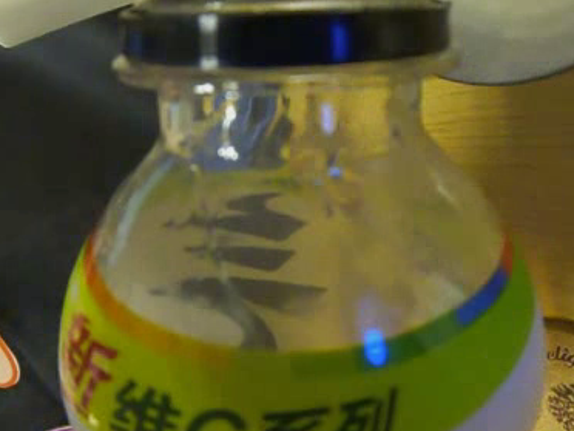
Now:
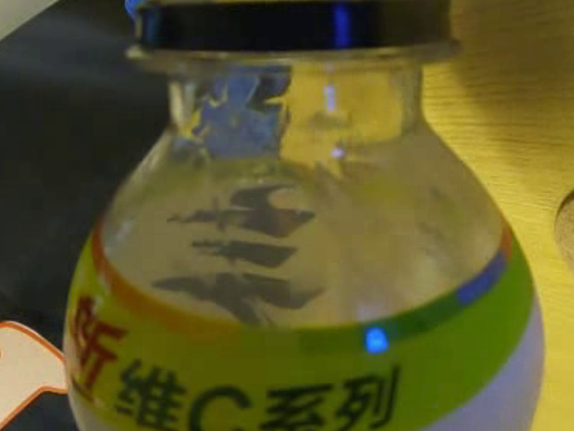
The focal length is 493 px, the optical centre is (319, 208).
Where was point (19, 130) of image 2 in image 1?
[30, 127]
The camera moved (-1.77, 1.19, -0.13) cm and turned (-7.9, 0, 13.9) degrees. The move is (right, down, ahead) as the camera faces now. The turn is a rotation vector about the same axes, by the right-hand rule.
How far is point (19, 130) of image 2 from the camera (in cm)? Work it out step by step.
Same point in image 1: (30, 127)
Lens distortion: too large to triangulate
Depth ≈ 52.6 cm
